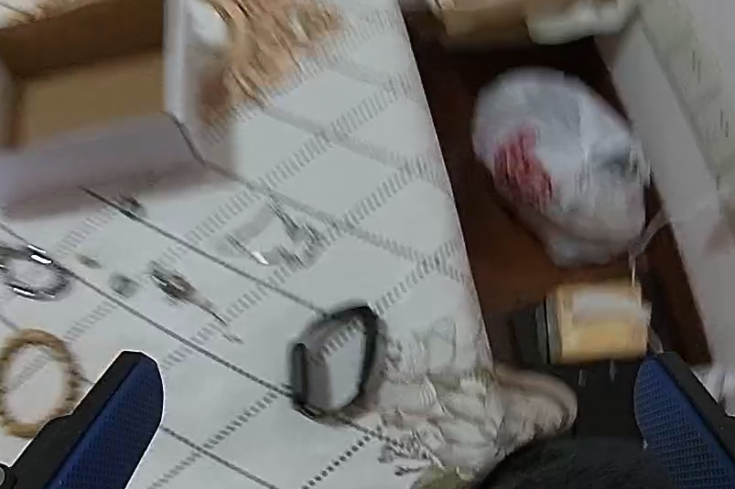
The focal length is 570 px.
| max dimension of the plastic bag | 325 millimetres |
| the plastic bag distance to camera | 703 millimetres |
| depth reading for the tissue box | 392 millimetres |
